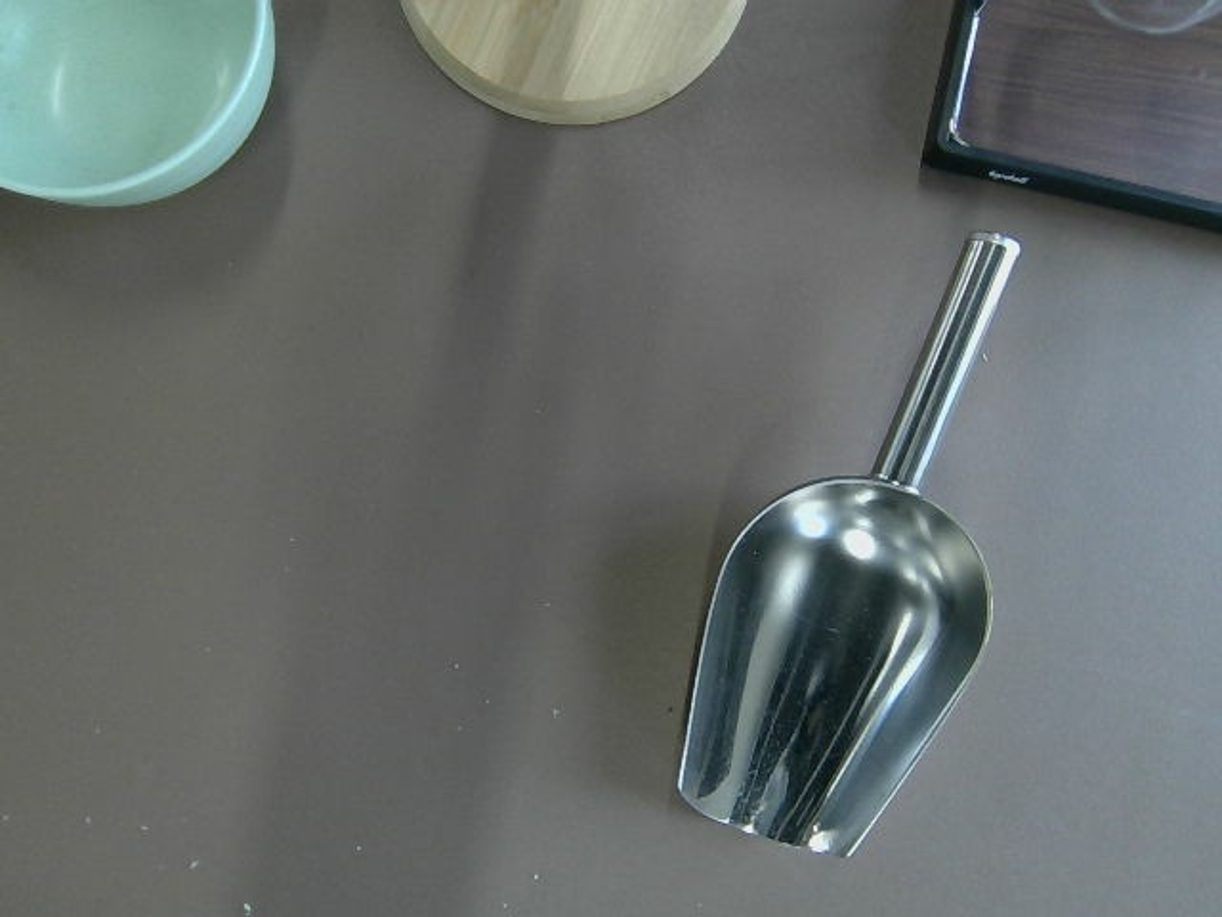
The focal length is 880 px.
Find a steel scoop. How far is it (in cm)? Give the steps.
Pixel: (846, 629)
Endpoints: (791, 493), (990, 593)
Size in pixels = √((990 - 791)² + (593 - 493)²) = 223 px
True size ≈ 7.8 cm
Depth = focal length × true size / size in pixels = 880 × 7.8 / 223 = 30.8 cm
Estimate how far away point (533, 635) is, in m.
0.353
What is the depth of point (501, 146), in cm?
36.7
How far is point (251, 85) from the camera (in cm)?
31.4
